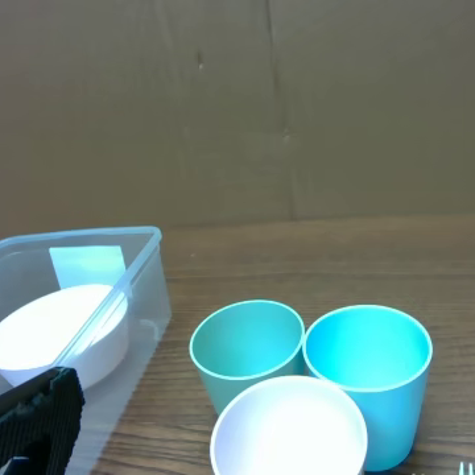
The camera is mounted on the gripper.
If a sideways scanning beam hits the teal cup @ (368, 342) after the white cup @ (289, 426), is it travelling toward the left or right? right
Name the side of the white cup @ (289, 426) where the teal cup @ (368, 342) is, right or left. right
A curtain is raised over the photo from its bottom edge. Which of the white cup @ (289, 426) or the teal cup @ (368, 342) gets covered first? the white cup
